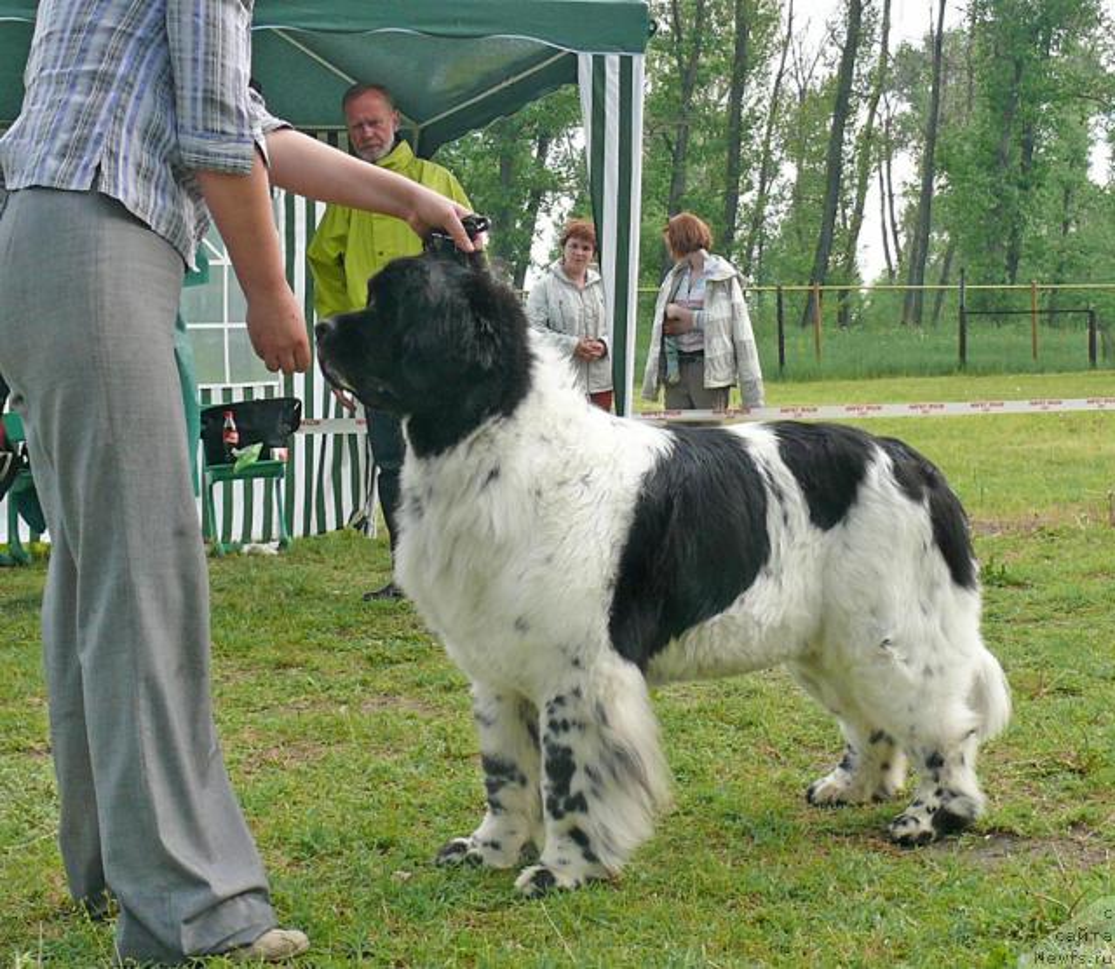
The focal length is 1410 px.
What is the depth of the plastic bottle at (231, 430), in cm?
891.4
